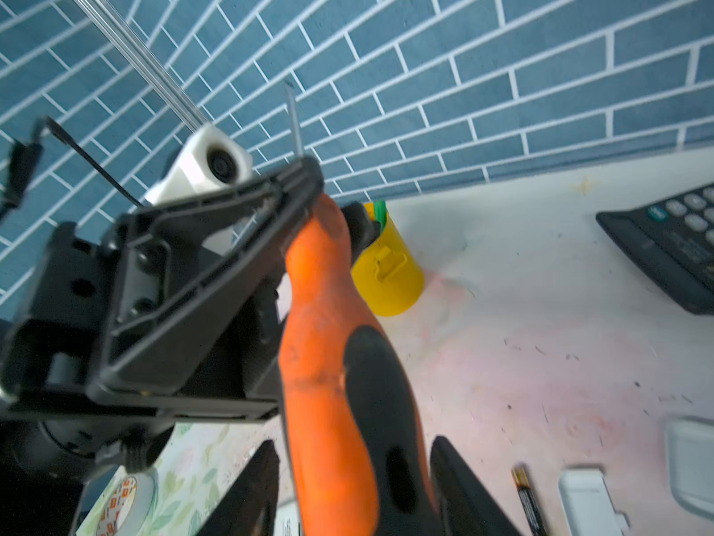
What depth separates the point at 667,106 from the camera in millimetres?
351

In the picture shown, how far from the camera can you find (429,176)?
566mm

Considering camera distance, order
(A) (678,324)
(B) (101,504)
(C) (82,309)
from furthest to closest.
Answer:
(B) (101,504), (A) (678,324), (C) (82,309)

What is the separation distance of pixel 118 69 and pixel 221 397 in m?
0.77

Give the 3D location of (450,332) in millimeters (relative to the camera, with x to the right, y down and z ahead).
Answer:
(110, 72, 357)

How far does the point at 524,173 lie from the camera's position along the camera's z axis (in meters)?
0.48

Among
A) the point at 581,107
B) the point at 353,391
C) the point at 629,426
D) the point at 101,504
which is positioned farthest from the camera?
the point at 101,504

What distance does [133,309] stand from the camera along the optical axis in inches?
3.57

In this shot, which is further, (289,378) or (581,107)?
(581,107)

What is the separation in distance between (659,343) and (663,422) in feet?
0.20

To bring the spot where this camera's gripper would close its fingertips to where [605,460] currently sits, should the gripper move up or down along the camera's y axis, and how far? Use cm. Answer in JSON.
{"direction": "down", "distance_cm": 8.0}

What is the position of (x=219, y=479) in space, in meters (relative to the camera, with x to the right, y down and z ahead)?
(-0.190, 0.274, 0.400)

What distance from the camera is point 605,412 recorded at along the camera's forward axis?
0.24 metres

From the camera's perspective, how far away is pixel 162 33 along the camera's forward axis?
57.5 centimetres

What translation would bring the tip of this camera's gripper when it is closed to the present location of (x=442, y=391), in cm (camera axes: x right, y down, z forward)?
(9.4, 6.9, 22.8)

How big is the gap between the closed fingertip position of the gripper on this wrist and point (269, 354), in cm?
4.4

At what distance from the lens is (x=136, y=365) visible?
0.272ft

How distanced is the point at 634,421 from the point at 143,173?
0.83 meters

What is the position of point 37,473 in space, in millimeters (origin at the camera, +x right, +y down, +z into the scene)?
(-149, 89, 132)

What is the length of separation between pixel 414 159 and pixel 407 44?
6.68 inches

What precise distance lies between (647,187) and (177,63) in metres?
0.79

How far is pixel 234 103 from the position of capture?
63.2 centimetres

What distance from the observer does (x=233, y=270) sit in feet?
0.28

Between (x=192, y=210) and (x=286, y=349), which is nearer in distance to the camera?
(x=286, y=349)

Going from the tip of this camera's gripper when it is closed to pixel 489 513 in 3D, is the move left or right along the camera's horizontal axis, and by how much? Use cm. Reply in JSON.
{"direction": "right", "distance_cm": 3.2}

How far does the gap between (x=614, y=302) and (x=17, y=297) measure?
837mm

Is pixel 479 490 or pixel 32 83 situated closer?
pixel 479 490
